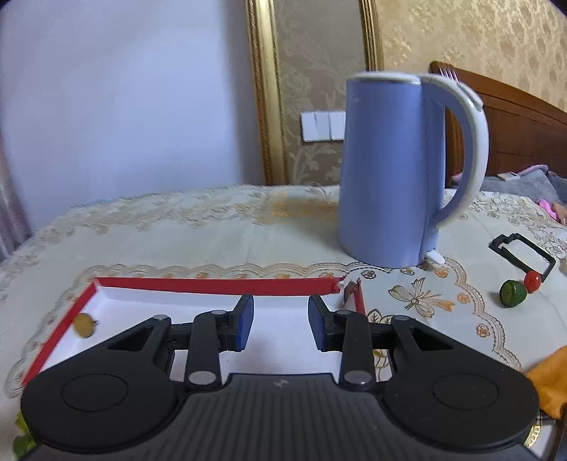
depth check: the blue kettle seen at x=393, y=170 beyond the point at x=500, y=168? Yes or no?
No
Length of the straight line joining the blue kettle seen at x=393, y=170 and the point at x=177, y=288, in m?
Approximately 0.269 m
Camera-to-point at x=177, y=288 range, in m?
Approximately 0.274 m
From where this photo was taken, how far away is the point at x=361, y=328, in m?
Approximately 0.083 m
Find the real distance, not the image one, between the point at x=500, y=168 and the point at x=352, y=250. Report lengths in m.
Approximately 0.962 m
Does the point at x=352, y=250 fall at a range of less than 0.5 m from the camera? Yes or no?
Yes
the point at x=400, y=231 vs the point at x=358, y=340, which is further away
The point at x=400, y=231
